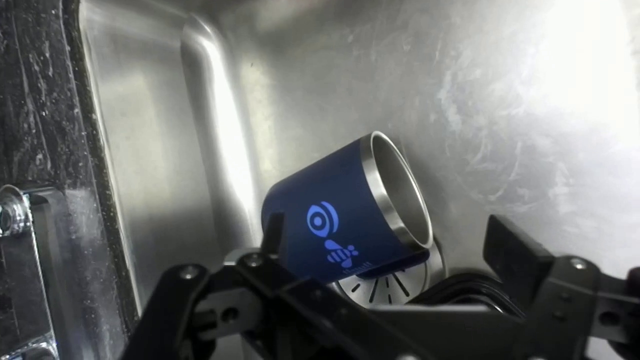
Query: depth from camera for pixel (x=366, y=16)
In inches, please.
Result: The range from the camera to pixel (x=366, y=16) is 10.7 inches.
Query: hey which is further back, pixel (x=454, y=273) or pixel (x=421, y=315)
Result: Of the two, pixel (x=454, y=273) and pixel (x=421, y=315), the farther is pixel (x=454, y=273).
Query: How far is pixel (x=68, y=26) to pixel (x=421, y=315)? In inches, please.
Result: In the real scene, pixel (x=68, y=26) and pixel (x=421, y=315) are separated by 11.8 inches, point to point.
